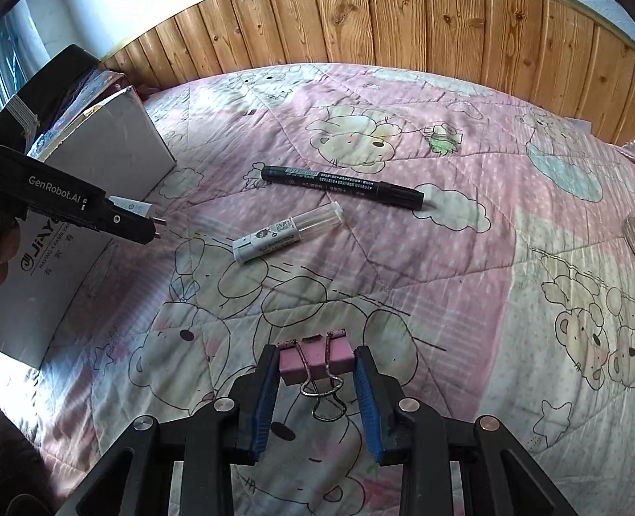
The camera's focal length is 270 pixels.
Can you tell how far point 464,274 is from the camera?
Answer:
That's 153 mm.
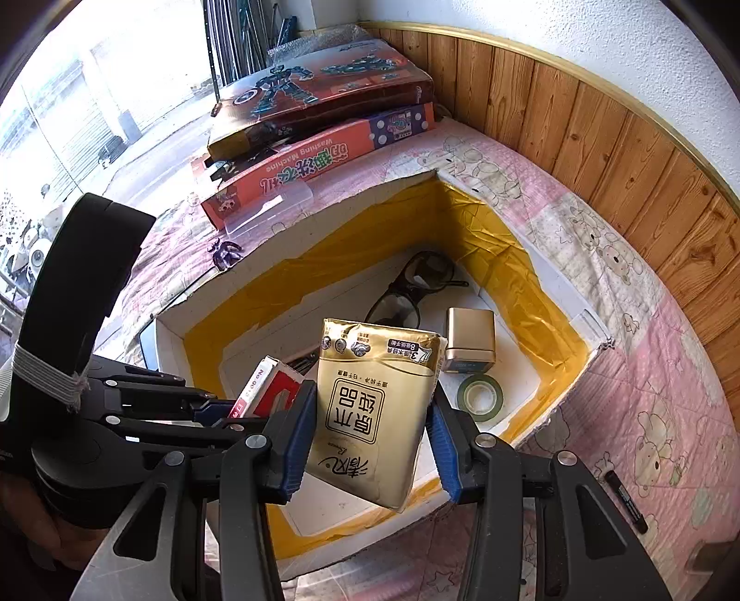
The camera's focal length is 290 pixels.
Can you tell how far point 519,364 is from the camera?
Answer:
That's 267 mm.
